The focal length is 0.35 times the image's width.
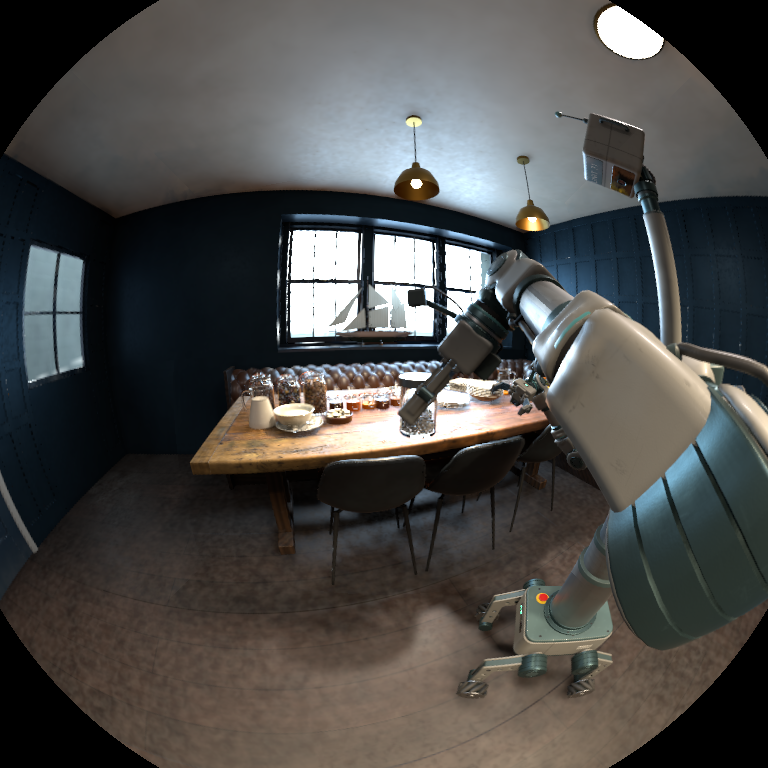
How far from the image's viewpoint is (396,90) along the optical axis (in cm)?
83.2

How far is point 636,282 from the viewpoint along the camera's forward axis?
1.59 m

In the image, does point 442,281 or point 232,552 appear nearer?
point 232,552

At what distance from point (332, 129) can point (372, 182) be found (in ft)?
2.81

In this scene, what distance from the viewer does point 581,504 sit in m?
1.50

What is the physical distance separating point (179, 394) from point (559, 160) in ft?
12.69

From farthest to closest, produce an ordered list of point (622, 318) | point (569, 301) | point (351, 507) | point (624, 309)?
point (624, 309)
point (351, 507)
point (569, 301)
point (622, 318)

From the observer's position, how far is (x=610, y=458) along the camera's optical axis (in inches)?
3.28

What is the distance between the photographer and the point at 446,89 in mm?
788

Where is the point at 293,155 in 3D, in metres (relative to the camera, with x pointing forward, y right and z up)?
(1.447, -0.695, 1.754)

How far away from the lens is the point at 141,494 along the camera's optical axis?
1414mm

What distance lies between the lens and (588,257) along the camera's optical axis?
2055 millimetres

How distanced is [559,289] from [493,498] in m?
1.32

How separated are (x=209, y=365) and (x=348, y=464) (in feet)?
6.73

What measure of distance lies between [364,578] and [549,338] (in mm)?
1414

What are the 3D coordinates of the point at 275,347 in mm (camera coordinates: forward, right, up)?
(2315, -998, 336)

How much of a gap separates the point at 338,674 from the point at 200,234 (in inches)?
126.69

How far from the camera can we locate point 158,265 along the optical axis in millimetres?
1755

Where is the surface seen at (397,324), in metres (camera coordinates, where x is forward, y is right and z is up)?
(2.730, 0.140, 0.616)

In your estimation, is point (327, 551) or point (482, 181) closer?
point (327, 551)

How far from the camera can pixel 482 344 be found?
0.29 m

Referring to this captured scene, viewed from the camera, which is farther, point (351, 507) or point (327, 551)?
point (327, 551)

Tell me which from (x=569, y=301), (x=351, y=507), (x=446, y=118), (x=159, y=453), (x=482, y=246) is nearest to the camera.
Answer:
(x=569, y=301)
